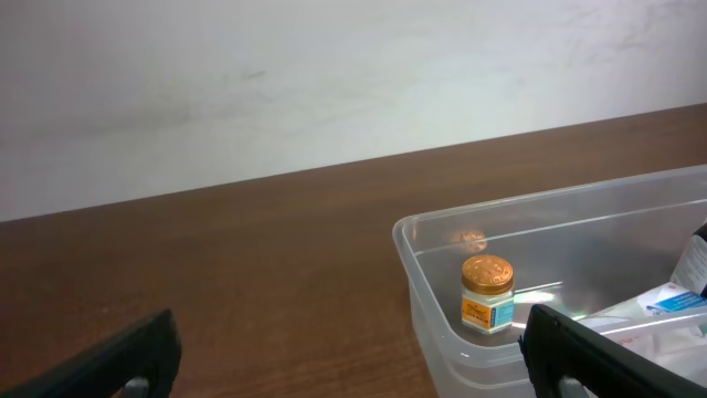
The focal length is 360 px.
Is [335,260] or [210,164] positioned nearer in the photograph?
[335,260]

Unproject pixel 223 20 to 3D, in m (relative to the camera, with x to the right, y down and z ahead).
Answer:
(-0.187, -0.256, 0.508)

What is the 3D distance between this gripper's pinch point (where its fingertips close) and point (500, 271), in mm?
219

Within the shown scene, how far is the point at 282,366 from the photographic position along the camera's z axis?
0.291 m

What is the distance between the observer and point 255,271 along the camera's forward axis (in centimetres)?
40.2

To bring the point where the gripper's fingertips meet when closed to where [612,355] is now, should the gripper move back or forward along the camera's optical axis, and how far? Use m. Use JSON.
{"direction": "back", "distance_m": 0.029}

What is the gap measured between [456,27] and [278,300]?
491 mm

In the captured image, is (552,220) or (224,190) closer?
(552,220)

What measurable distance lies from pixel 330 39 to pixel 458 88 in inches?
9.17

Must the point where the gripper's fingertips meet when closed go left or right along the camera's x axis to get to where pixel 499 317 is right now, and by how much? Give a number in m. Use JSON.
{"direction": "right", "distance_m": 0.116}

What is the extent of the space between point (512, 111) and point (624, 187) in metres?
0.392

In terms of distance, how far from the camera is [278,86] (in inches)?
22.13

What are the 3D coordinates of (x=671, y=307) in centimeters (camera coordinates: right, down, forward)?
(22.9, 7.8, 25.7)

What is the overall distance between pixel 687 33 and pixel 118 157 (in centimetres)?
100.5

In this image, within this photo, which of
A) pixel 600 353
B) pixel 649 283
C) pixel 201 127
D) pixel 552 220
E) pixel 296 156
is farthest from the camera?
pixel 296 156

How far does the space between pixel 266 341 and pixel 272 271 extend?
96mm

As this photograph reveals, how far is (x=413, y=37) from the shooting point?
563 millimetres

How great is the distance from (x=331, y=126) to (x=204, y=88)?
0.205m

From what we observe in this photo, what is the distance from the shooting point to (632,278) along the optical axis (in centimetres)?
33.3

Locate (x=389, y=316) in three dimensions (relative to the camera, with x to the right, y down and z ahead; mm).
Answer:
(31, 106, 325)

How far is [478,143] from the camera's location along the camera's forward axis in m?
0.657

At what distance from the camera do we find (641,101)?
2.257 ft

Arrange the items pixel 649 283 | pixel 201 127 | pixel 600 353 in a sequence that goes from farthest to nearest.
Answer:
pixel 201 127 > pixel 649 283 > pixel 600 353

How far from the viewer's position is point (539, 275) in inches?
12.81

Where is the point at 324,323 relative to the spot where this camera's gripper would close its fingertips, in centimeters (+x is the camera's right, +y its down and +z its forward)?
(-2.7, 7.8, 23.1)

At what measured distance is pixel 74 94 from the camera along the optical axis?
20.33 inches

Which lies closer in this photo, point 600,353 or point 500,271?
point 600,353
